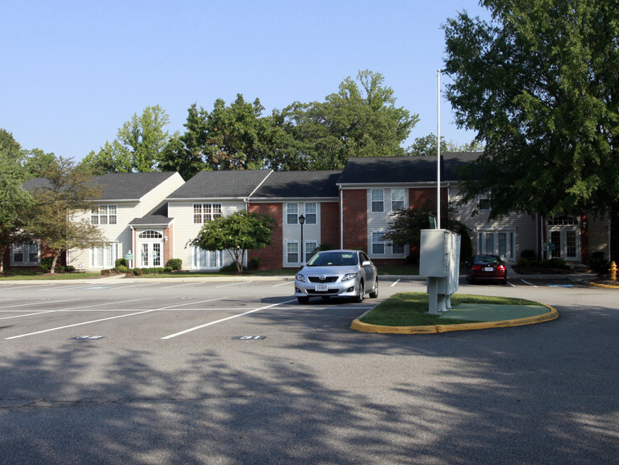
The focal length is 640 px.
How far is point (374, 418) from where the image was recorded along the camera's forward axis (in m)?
6.27

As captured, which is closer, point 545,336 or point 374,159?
point 545,336

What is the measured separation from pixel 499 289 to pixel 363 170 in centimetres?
2469

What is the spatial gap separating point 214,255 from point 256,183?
675 cm

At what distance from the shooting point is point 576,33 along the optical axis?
25.7 metres

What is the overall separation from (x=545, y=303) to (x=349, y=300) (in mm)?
5582

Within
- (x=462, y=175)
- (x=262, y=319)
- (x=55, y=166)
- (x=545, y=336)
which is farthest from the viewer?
(x=55, y=166)

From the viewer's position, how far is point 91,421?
6.46 m

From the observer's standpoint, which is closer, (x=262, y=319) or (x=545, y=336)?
(x=545, y=336)

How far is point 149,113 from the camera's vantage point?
7843 centimetres

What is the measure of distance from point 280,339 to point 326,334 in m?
0.96

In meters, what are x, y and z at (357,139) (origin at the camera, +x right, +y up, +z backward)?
(5.34, 10.24, -71.05)

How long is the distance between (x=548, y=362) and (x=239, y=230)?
32.9 m

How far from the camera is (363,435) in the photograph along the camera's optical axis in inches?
225

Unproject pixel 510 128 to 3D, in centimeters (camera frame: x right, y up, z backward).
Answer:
(901, 466, -2836)

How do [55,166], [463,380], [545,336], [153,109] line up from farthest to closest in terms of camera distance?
[153,109] > [55,166] > [545,336] > [463,380]

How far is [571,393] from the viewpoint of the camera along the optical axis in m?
7.10

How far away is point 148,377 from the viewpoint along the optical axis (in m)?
8.48

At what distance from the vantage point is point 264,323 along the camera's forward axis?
13.8m

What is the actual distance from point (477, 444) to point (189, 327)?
348 inches

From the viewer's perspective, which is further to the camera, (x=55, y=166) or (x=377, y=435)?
(x=55, y=166)

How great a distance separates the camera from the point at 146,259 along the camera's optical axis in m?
49.8

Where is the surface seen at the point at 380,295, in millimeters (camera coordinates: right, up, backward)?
(2402, -2129, -21665)
